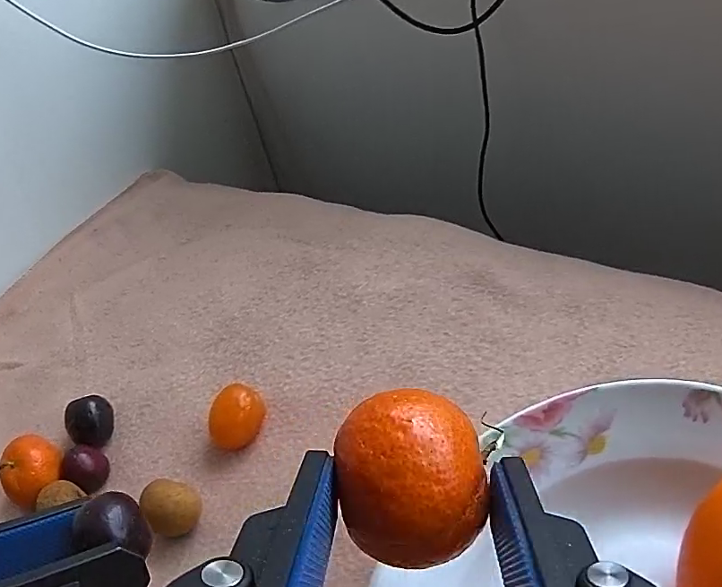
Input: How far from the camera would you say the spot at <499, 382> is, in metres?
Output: 0.228 m
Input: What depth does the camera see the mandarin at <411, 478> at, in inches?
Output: 4.1 in
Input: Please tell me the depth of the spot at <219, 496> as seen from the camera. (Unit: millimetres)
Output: 220 mm
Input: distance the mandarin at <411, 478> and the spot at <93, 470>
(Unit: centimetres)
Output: 19.6 cm
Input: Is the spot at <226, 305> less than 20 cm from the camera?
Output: nope
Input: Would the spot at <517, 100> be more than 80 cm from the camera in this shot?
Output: nope
